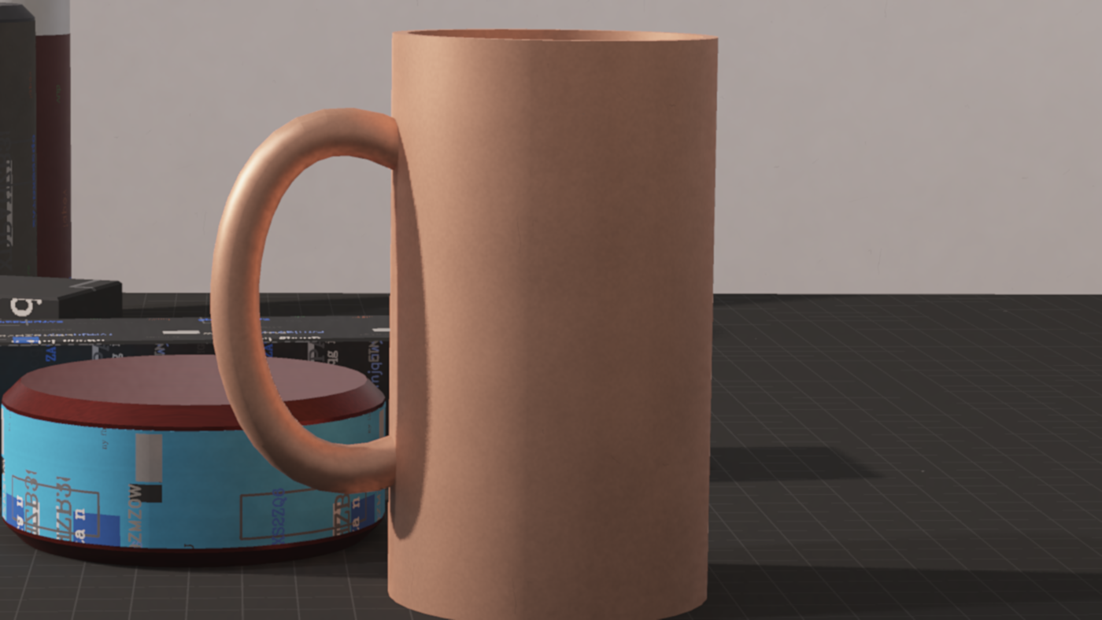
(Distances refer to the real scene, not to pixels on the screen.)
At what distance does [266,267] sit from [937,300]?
2236 mm

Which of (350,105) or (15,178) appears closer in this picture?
(15,178)

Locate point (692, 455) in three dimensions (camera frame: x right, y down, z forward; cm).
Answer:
(2.8, 2.9, 62.0)

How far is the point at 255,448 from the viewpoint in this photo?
0.655 metres

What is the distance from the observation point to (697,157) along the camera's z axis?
2.009 feet

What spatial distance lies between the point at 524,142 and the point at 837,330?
0.483 meters

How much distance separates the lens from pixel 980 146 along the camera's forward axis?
302.7 centimetres

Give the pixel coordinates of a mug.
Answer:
(519, 319)

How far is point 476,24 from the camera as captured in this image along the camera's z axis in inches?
126.78

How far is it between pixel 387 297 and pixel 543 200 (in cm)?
54.6

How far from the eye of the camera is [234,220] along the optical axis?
2.014 feet

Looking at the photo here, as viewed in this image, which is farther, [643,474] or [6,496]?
[6,496]

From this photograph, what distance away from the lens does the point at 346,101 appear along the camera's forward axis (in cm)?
328.8

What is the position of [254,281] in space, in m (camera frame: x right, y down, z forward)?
(-0.059, -0.006, 0.617)

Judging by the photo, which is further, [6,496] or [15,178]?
[15,178]

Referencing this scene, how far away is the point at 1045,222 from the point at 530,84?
246.4cm

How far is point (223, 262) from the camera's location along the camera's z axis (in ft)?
2.017

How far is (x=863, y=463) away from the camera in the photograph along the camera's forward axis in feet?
2.622
